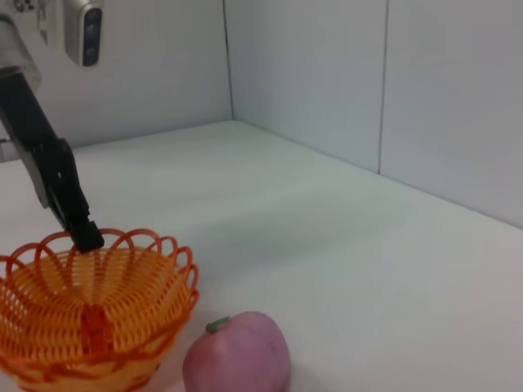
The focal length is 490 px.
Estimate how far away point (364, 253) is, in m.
0.444
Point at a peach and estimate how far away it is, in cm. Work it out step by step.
Position in the image: (237, 356)
Edge pixels: (187, 351), (288, 351)
Apparent span = 288 - 187 = 101 px
Physical span ≈ 5.9 cm
Depth = focal length · physical span / apparent span = 490 · 5.9 / 101 = 28.6 cm
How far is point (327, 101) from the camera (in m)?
0.678
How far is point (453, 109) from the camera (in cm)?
50.5
